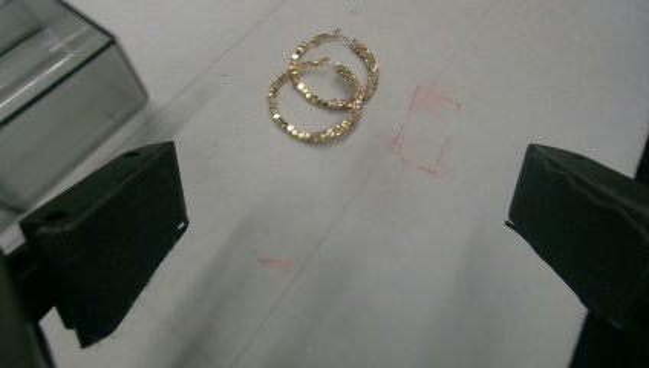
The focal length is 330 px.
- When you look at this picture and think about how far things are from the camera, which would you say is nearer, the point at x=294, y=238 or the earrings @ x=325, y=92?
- The point at x=294, y=238
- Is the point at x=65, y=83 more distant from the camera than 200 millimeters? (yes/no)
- No
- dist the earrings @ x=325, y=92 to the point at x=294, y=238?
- Approximately 74 millimeters
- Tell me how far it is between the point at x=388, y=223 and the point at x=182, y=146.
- Approximately 96 millimeters
